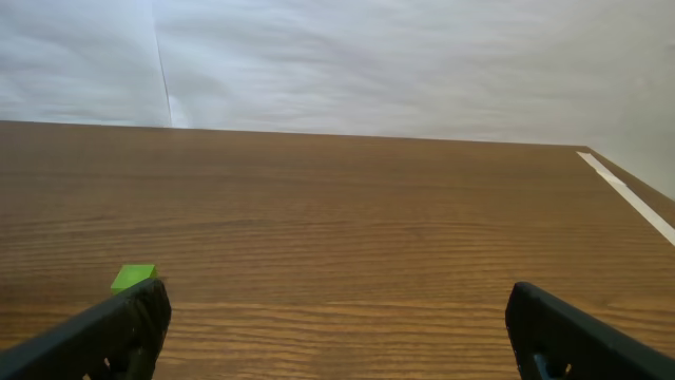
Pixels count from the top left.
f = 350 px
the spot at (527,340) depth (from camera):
8 cm.
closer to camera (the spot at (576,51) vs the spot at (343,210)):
The spot at (343,210).
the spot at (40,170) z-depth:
46 cm.
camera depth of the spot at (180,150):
54 cm.
